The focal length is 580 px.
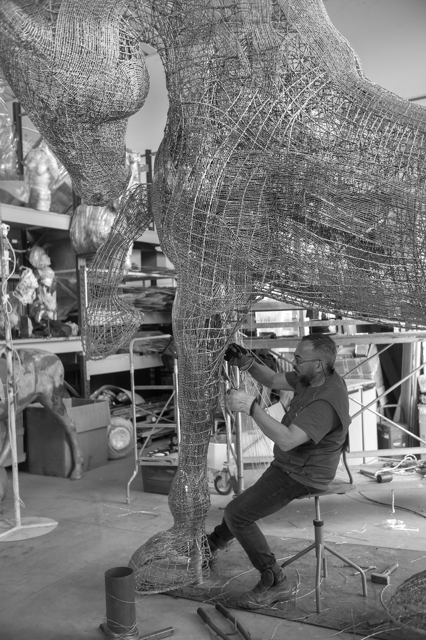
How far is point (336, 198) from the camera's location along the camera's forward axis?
1.78 meters

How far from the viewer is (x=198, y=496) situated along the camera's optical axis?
7.40 feet

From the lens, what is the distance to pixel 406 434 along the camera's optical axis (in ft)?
16.3

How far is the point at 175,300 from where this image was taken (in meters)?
2.07

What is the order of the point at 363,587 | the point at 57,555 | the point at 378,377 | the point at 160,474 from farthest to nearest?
the point at 378,377, the point at 160,474, the point at 57,555, the point at 363,587

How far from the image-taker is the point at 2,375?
4.16 metres

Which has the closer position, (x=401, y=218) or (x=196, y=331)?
(x=401, y=218)

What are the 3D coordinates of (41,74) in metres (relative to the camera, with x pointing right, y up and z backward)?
(-0.51, 0.73, -1.71)

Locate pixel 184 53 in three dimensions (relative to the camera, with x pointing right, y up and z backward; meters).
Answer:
(-0.10, 0.89, -1.93)

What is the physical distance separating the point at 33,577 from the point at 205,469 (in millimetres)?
1181

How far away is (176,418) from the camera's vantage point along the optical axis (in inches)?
164

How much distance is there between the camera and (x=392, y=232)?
1753 mm

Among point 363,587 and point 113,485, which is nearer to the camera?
point 363,587

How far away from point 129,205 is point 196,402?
2.79 ft

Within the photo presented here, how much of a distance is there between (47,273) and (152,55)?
127 inches

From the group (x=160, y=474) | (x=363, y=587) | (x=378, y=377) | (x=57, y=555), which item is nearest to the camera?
(x=363, y=587)

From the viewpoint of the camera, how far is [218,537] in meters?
2.68

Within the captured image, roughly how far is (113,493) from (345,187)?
10.5 feet

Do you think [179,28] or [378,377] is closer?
[179,28]

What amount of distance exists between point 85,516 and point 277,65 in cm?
302

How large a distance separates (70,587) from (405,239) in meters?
2.11

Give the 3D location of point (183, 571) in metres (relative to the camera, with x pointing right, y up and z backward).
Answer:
(-0.12, -1.02, -2.33)

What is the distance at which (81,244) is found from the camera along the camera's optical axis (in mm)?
5367
